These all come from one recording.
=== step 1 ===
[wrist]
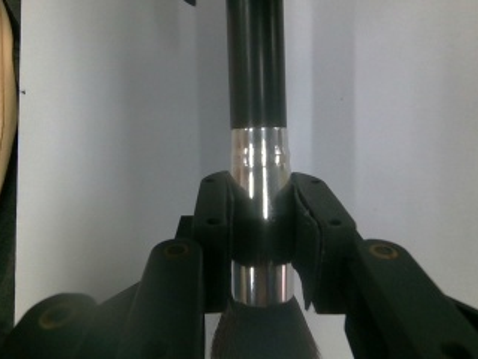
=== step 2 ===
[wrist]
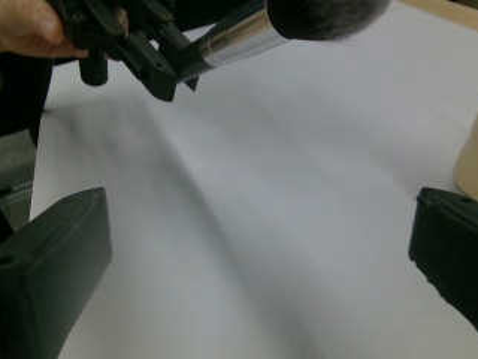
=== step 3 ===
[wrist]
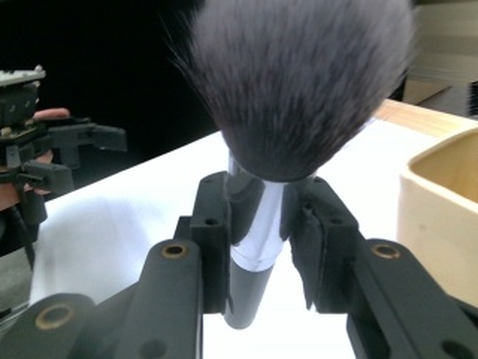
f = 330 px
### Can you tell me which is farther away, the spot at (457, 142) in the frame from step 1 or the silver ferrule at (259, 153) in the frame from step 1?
The spot at (457, 142) in the frame from step 1, it's more distant.

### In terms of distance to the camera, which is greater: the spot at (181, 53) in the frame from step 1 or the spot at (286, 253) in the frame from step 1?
It's the spot at (181, 53) in the frame from step 1.

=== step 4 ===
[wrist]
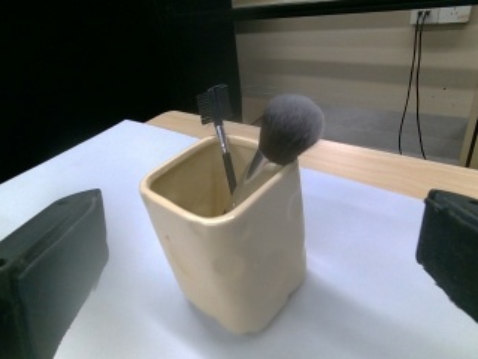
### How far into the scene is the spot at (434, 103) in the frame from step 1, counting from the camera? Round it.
16 centimeters, roughly.

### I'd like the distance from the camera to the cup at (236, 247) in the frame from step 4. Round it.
That's 17 centimeters.

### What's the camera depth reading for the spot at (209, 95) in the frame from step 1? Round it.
Estimated at 16 centimeters.

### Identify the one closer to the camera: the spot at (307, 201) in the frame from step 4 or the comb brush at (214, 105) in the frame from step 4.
The nearer one is the comb brush at (214, 105) in the frame from step 4.

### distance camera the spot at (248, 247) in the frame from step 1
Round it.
About 9 centimeters from the camera.

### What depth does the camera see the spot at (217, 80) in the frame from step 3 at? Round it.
7 centimeters or so.

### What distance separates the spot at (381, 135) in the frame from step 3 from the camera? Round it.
Looks like 44 centimeters.

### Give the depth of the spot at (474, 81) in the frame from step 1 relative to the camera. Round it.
The spot at (474, 81) in the frame from step 1 sits about 16 centimeters away.

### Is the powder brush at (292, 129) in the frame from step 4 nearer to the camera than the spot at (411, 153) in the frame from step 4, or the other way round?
That's the powder brush at (292, 129) in the frame from step 4.

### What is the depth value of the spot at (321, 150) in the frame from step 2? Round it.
It's roughly 27 centimeters from the lens.

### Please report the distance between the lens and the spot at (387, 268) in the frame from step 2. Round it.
The depth is 19 centimeters.

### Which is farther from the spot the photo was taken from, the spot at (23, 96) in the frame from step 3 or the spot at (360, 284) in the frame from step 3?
the spot at (23, 96) in the frame from step 3

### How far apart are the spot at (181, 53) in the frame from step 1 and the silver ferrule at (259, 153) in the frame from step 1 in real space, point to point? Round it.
Straight line: 9 centimeters.

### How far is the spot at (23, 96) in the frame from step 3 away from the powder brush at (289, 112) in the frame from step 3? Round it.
Estimated: 33 centimeters.

